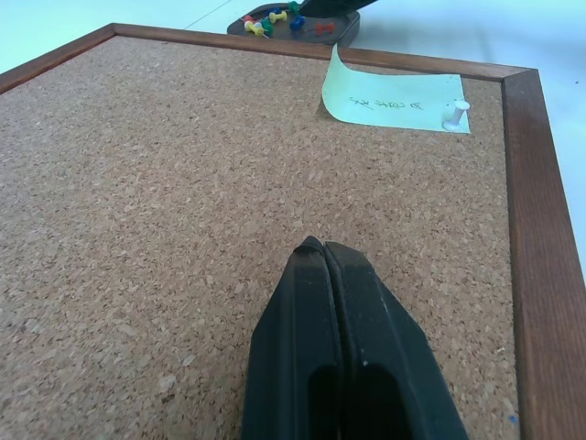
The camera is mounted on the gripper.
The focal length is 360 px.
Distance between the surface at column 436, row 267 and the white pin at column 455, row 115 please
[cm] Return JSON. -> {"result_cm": 8.7}
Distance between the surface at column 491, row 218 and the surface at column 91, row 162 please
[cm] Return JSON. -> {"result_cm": 15.6}
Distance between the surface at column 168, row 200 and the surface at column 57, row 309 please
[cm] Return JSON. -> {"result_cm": 5.0}
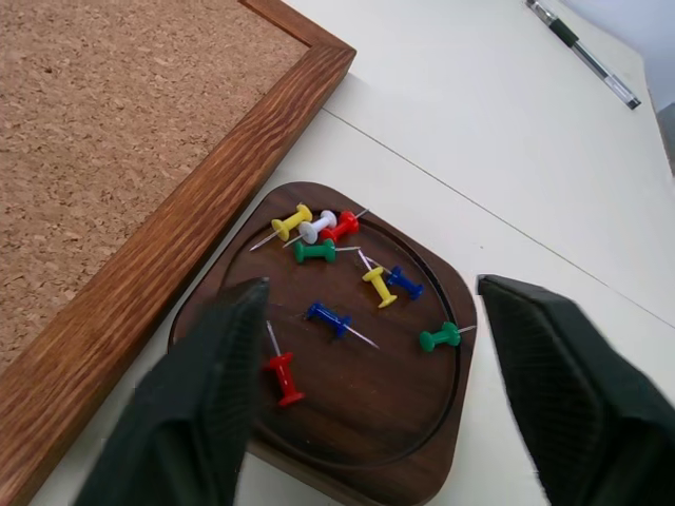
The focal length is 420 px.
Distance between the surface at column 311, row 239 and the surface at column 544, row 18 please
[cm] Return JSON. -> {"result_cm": 40.7}
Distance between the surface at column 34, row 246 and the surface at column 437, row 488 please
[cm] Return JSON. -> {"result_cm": 13.1}
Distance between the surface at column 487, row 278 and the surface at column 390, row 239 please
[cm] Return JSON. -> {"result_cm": 6.9}
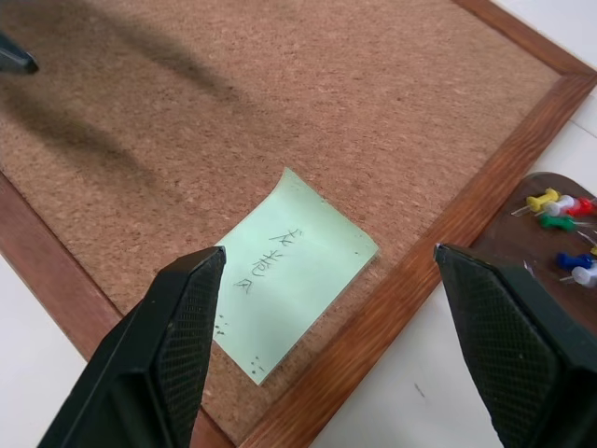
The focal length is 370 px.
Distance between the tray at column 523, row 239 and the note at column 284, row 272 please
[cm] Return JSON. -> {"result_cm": 11.4}
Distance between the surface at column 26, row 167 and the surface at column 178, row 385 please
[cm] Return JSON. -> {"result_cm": 13.7}
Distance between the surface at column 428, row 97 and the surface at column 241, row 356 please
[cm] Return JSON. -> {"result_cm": 16.0}
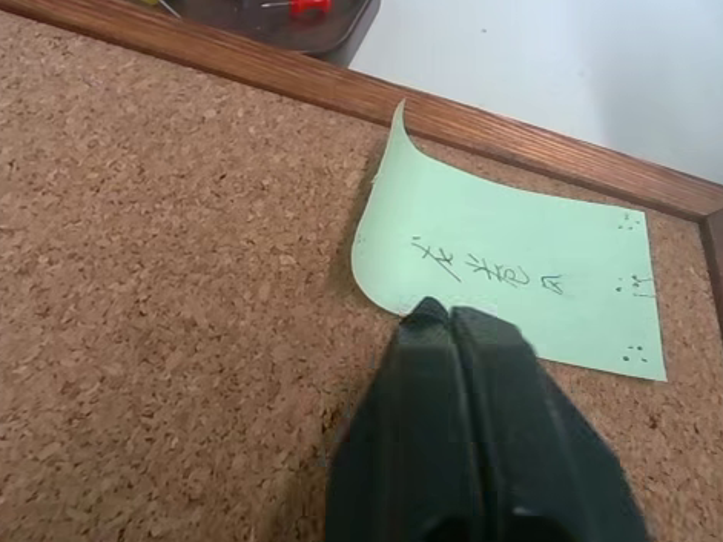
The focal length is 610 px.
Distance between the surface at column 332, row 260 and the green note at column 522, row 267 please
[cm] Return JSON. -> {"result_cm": 4.2}
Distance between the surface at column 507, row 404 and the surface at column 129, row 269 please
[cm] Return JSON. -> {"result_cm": 7.7}
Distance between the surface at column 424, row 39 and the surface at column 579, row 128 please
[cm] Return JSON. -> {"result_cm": 6.8}
